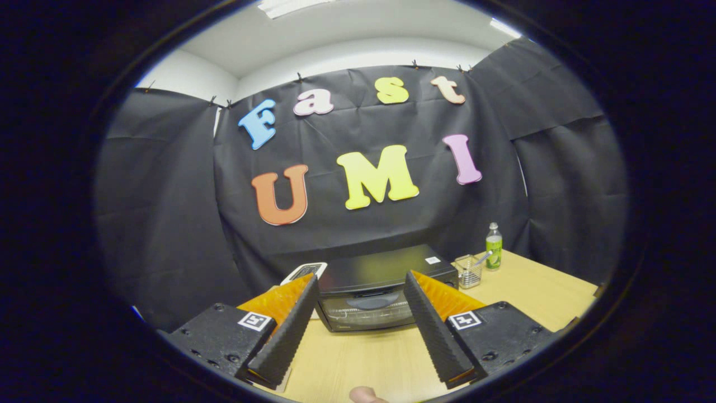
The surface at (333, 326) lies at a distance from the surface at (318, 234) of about 55.4 centimeters.
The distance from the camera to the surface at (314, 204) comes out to 88.2 centimeters.
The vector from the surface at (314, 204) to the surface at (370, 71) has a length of 119.6 centimeters.
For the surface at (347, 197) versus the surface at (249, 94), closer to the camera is the surface at (347, 197).
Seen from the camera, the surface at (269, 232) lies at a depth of 87.5 centimeters.
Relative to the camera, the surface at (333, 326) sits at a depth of 36.4 centimeters.
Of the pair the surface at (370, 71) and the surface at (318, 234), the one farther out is the surface at (370, 71).
